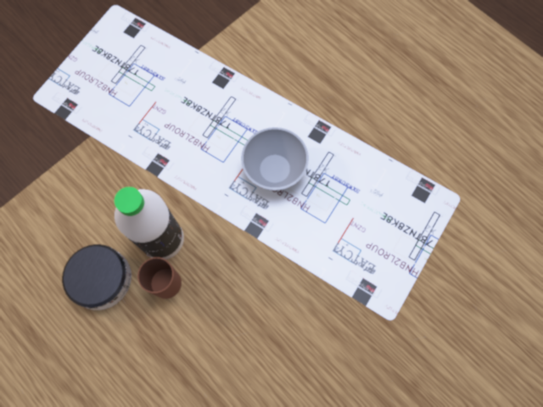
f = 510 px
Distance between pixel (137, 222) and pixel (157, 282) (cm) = 15 centimeters
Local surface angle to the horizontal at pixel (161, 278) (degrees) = 0°
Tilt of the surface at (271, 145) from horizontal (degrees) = 55°
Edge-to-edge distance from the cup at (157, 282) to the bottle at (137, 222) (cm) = 1 centimeter
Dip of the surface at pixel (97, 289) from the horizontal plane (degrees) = 0°
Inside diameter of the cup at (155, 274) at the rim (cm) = 4 centimeters
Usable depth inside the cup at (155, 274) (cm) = 6 centimeters
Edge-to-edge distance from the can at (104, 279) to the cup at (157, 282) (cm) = 3 centimeters
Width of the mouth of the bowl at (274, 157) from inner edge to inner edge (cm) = 9 centimeters
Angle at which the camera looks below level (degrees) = 72°
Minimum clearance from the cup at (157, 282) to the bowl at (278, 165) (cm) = 16 centimeters
